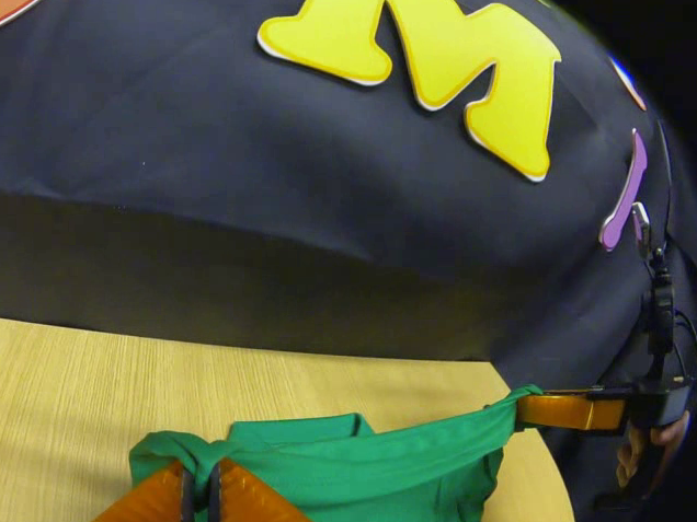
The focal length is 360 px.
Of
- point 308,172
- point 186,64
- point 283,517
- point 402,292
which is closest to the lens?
point 283,517

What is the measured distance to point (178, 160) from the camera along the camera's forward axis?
11.49 inches

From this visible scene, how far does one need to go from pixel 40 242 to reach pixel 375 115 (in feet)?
1.294

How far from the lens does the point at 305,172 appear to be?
1.157 ft

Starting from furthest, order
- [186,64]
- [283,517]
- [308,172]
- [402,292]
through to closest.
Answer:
[402,292] → [308,172] → [186,64] → [283,517]

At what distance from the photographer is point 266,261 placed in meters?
0.393

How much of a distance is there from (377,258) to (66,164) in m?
0.375

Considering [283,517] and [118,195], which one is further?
[118,195]

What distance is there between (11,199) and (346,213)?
364mm

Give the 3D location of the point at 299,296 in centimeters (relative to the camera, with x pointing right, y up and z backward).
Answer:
(-6.2, -5.1, -44.3)

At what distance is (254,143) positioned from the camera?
317mm

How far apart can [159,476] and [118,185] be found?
11.72 inches

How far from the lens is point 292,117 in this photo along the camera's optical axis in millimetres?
319

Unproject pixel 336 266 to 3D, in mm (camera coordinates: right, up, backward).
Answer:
(-14, -8, -437)

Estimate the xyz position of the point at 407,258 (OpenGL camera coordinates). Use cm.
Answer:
(8.1, 0.5, -47.5)

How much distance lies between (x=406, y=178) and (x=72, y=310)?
44.8cm

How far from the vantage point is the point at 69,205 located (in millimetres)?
259

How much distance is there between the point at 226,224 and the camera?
1.135 ft

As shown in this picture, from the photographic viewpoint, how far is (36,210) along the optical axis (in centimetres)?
24.3

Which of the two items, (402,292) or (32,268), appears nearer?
(32,268)

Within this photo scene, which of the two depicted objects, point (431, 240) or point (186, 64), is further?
point (431, 240)

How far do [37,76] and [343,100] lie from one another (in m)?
0.295

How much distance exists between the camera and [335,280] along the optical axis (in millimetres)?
451
